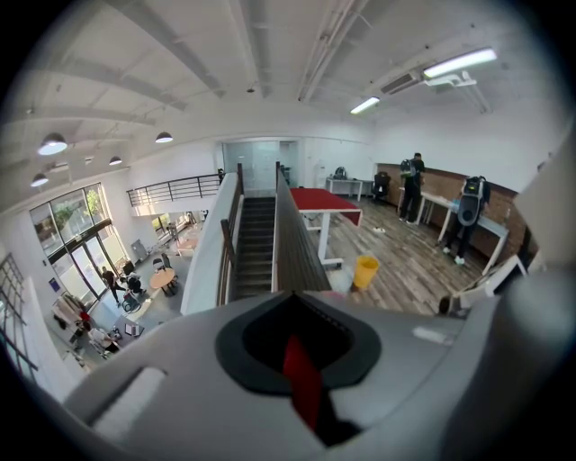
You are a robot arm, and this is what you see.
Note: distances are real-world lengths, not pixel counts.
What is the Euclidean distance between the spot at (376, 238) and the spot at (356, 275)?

~1.12 meters

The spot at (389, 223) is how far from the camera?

~2.35 meters

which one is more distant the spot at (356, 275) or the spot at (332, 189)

the spot at (332, 189)

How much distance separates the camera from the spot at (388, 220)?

~2.52 meters

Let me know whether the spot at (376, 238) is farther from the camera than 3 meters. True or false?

false

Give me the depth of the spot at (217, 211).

~2.53 meters

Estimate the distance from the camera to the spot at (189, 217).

~7.22 meters

